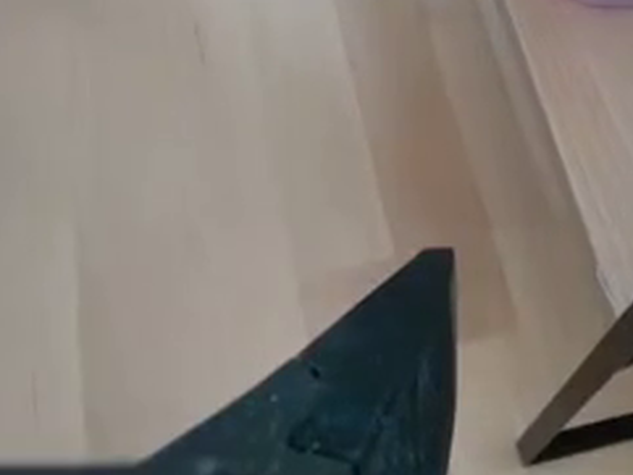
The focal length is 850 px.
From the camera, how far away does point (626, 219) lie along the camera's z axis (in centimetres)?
25.0

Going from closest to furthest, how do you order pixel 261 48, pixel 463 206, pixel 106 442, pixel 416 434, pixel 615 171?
1. pixel 416 434
2. pixel 615 171
3. pixel 106 442
4. pixel 463 206
5. pixel 261 48

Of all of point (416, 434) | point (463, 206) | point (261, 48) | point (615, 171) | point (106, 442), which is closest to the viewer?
point (416, 434)

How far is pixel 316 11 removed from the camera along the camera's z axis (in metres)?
0.473

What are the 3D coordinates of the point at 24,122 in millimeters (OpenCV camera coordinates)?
(-136, -57, 442)

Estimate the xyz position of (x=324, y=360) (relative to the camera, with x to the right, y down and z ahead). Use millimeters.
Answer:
(1, 11, 77)

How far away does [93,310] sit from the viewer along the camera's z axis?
1.307ft

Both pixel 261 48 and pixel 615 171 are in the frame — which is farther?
pixel 261 48

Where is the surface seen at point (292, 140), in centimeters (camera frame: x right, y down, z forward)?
(-1.0, -4.9, 43.6)

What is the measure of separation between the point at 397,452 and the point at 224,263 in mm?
339

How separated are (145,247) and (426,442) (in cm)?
33.7

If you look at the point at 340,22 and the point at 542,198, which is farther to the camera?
the point at 340,22

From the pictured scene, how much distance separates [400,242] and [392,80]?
0.095m

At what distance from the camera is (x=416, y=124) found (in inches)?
17.33

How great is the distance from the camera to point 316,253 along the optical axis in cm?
40.9

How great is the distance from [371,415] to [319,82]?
1.299 feet

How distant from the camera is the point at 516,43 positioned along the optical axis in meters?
0.284

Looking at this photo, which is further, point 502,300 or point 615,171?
point 502,300

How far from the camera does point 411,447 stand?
0.078 meters

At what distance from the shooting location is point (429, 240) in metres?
0.411

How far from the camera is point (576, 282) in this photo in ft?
1.312

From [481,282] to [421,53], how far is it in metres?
0.136

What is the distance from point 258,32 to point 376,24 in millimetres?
64
